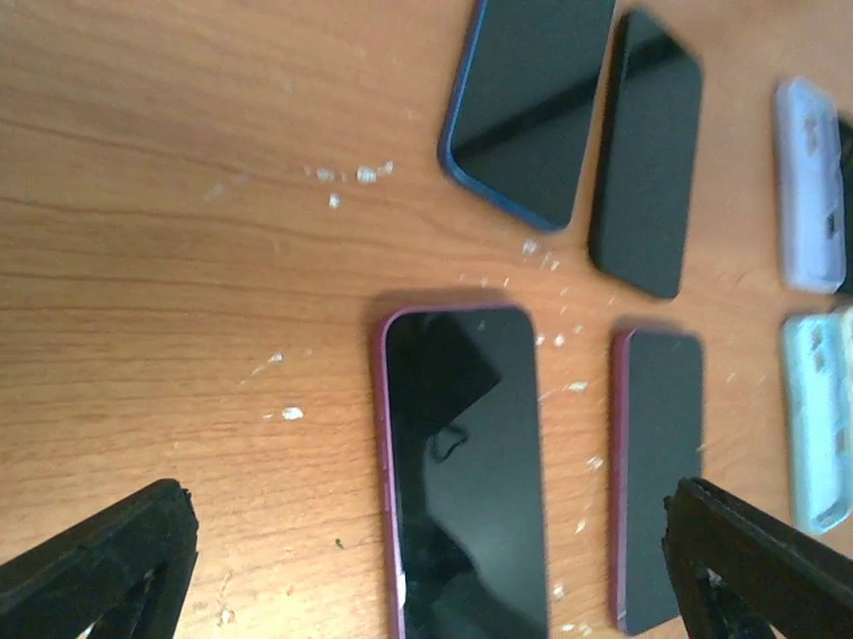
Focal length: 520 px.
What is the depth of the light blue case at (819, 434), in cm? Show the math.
Physical size ≈ 15.7 cm
Opposite edges: (813, 316), (825, 531)
Size in the image = √((825 - 813)² + (531 - 316)²) = 215 px
Depth = focal length · physical size / size in the image = 520 · 15.7 / 215 = 38.0 cm
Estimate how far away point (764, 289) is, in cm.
35.4
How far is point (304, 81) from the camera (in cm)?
17.1
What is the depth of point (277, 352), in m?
0.16
